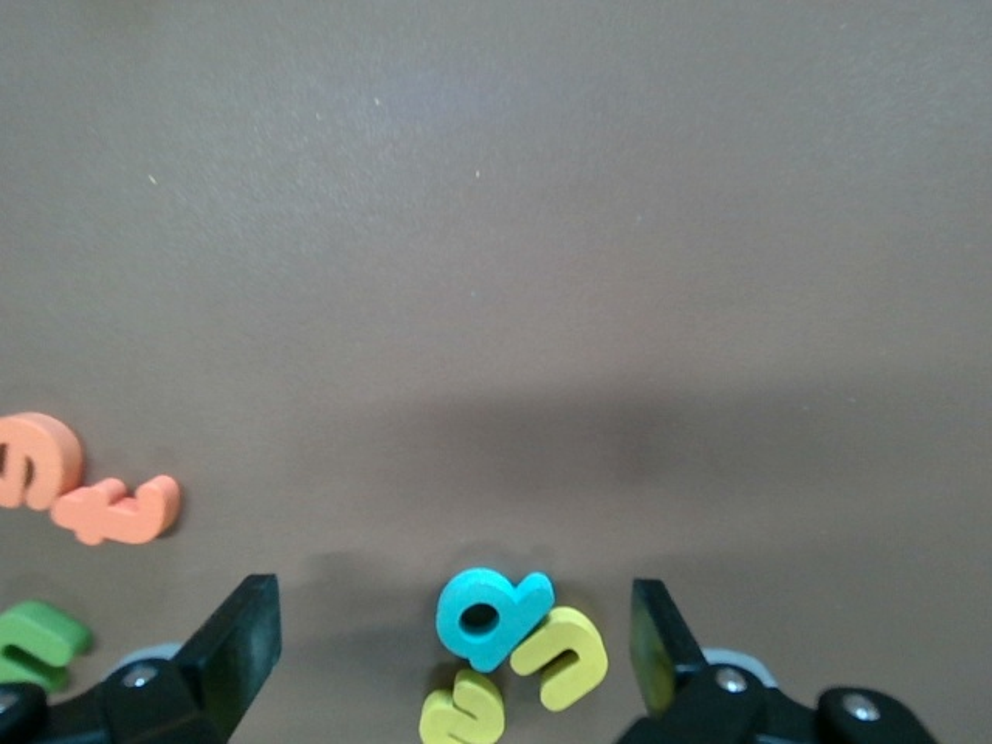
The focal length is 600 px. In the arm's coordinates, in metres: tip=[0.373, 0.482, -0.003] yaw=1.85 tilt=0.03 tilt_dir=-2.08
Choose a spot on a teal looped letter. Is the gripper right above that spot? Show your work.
Teal looped letter: at (492, 616)
Going straight down, the gripper lands at: (460, 592)
Gap right in the picture ≈ 0.009 m
Gap up in the picture ≈ -0.010 m
Picture right, in the arm's axes = (cos(yaw), sin(yaw)) = (cos(1.85), sin(1.85)) = (-0.276, 0.961)
Picture up, in the arm's axes = (-sin(yaw), cos(yaw)) = (-0.961, -0.276)
Move = gap right * picture right + gap up * picture up = 0.009 * (-0.276, 0.961) + (-0.010) * (-0.961, -0.276) = (0.007, 0.011) m
Goal = tip + move = (0.373, 0.482) + (0.007, 0.011) = (0.380, 0.493) m
Length of the move = sqrt(0.007^2 + 0.011^2) = 0.013 m
Lined up (within 0.02 m)? 0.013 < 0.02, so yes
